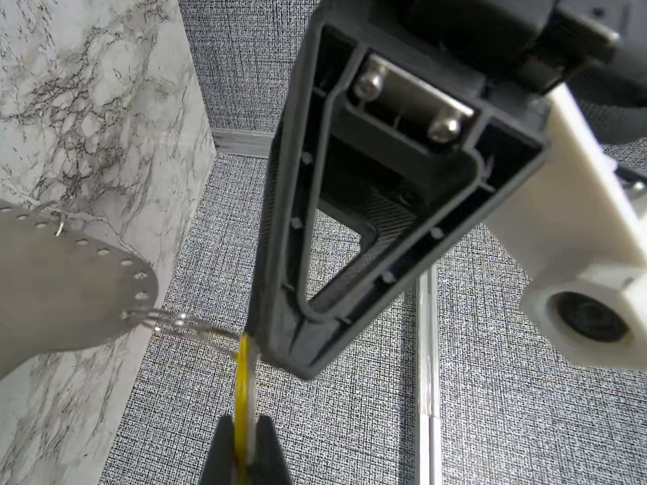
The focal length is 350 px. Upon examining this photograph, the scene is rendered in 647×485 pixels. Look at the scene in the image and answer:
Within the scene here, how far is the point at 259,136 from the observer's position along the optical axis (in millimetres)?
836

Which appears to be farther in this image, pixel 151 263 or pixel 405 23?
pixel 151 263

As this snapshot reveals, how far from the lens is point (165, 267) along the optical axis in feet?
1.94

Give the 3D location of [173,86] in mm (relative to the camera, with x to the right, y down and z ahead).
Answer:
(-251, -245, 540)

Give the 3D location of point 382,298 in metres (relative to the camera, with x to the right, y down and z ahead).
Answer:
(0.013, 0.013, 0.091)

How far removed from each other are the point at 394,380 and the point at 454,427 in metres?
0.10

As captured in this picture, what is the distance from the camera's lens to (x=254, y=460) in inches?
2.96

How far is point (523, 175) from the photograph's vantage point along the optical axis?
96mm

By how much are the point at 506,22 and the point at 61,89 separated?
0.39 meters

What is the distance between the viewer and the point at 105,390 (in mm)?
451

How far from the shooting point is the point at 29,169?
27.8 cm

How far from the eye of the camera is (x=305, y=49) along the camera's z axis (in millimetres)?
87

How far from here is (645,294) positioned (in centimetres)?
11.9

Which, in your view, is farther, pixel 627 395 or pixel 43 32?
pixel 627 395

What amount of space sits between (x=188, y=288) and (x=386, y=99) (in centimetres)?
64.9
